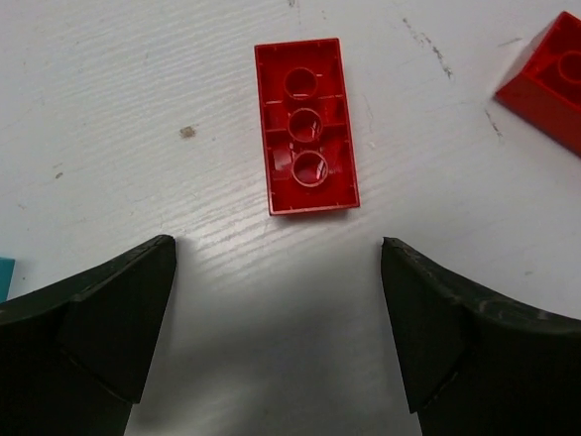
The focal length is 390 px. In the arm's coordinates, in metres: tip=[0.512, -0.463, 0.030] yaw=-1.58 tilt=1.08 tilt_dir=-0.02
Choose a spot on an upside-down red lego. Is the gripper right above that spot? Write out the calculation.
Upside-down red lego: pixel (307, 126)
Spot straight below the gripper: (276, 246)
Error right in the picture: about 0.012 m
Error up in the picture: about 0.043 m
Picture right, in the arm's axes = (cos(yaw), sin(yaw)) = (cos(-1.58), sin(-1.58)) = (-0.009, -1.000)
Picture up, in the arm's axes = (-sin(yaw), cos(yaw)) = (1.000, -0.009)
Move = error right * picture right + error up * picture up = 0.012 * (-0.009, -1.000) + 0.043 * (1.000, -0.009) = (0.043, -0.012) m
New position = tip + move = (0.512, -0.463) + (0.043, -0.012) = (0.555, -0.475) m
Length of the move = sqrt(0.043^2 + (-0.012)^2) = 0.045 m
Lined up (within 0.02 m)? 0.045 >= 0.02, so no
